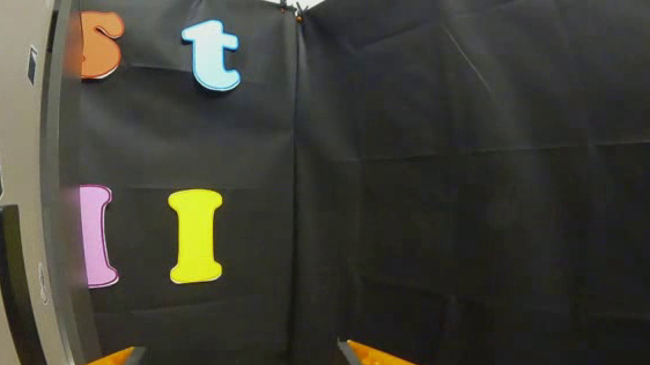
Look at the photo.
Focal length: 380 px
depth of the point at (444, 87) = 69.9 cm
depth at the point at (288, 143) = 106.8 cm
measured distance the point at (301, 208) to the point at (227, 67) = 50.3 cm
est. distance the point at (318, 25) to the point at (39, 61) = 87.4 cm
